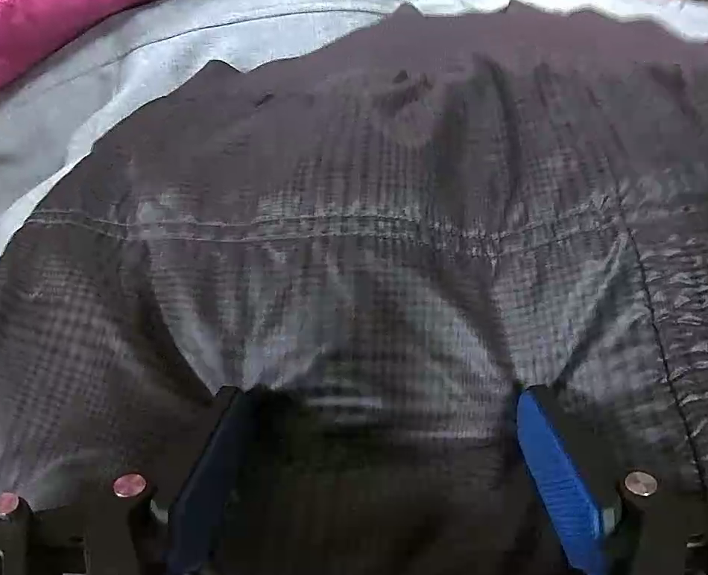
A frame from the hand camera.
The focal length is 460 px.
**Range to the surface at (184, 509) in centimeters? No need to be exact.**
7cm

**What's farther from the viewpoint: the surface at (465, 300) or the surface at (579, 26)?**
the surface at (579, 26)

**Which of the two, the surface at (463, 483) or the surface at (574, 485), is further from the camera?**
the surface at (463, 483)

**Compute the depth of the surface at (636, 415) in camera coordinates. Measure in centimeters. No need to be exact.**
9cm

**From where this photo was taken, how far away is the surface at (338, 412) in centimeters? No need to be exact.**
11cm

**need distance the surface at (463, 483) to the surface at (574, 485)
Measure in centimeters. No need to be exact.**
3cm

